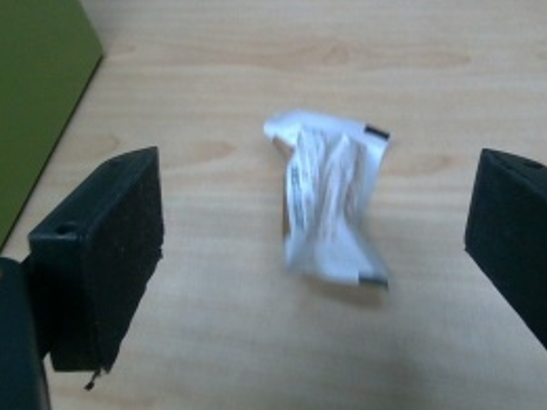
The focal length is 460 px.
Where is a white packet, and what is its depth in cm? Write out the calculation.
Pixel: (334, 147)
Edges: (326, 116), (326, 279)
Span in the image = 279 − 116 = 163 px
True span ≈ 5.5 cm
Depth = focal length × true span / span in the image = 460 × 5.5 / 163 = 15.5 cm
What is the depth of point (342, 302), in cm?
14.2
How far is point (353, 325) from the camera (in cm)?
13.7
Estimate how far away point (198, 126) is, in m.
0.197
